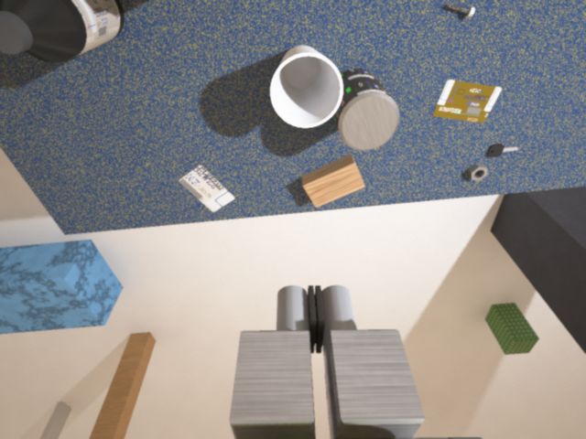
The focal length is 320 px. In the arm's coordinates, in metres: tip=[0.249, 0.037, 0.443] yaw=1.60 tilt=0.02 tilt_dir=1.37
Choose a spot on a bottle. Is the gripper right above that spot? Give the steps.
Bottle: pixel (58, 26)
Spot straight below the gripper: (289, 62)
Error right in the image ≈ -0.215 m
Error up in the image ≈ 0.059 m
Image right, in the arm's axes = (cos(yaw), sin(yaw)) = (cos(1.60), sin(1.60)) = (-0.029, 1.000)
Image up, in the arm's axes = (-sin(yaw), cos(yaw)) = (-1.000, -0.029)
Move = error right · image right + error up · image up = -0.215 · (-0.029, 1.000) + 0.059 · (-1.000, -0.029) = (-0.053, -0.217) m
Goal = tip + move = (0.249, 0.037) + (-0.053, -0.217) = (0.196, -0.180) m
Distance to move = √((-0.053)² + (-0.217)²) = 0.223 m
Lined up (within 0.02 m)? 0.223 ≥ 0.02, so no
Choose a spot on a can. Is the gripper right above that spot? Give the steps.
Can: pixel (365, 112)
Spot straight below the gripper: (289, 62)
Error right in the image ≈ 0.086 m
Error up in the image ≈ -0.030 m
Image right, in the arm's axes = (cos(yaw), sin(yaw)) = (cos(1.60), sin(1.60)) = (-0.029, 1.000)
Image up, in the arm's axes = (-sin(yaw), cos(yaw)) = (-1.000, -0.029)
Move = error right · image right + error up · image up = 0.086 · (-0.029, 1.000) + (-0.030) · (-1.000, -0.029) = (0.028, 0.087) m
Goal = tip + move = (0.249, 0.037) + (0.028, 0.087) = (0.277, 0.124) m
Distance to move = √(0.028² + 0.087²) = 0.091 m
Lined up (within 0.02 m)? 0.091 ≥ 0.02, so no
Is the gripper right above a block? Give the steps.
Block: pixel (332, 181)
Spot straight below the gripper: (289, 62)
Error right in the image ≈ 0.070 m
Error up in the image ≈ -0.176 m
Image right, in the arm's axes = (cos(yaw), sin(yaw)) = (cos(1.60), sin(1.60)) = (-0.029, 1.000)
Image up, in the arm's axes = (-sin(yaw), cos(yaw)) = (-1.000, -0.029)
Move = error right · image right + error up · image up = 0.070 · (-0.029, 1.000) + (-0.176) · (-1.000, -0.029) = (0.174, 0.075) m
Goal = tip + move = (0.249, 0.037) + (0.174, 0.075) = (0.423, 0.112) m
Distance to move = √(0.174² + 0.075²) = 0.189 m
Lined up (within 0.02 m)? 0.189 ≥ 0.02, so no
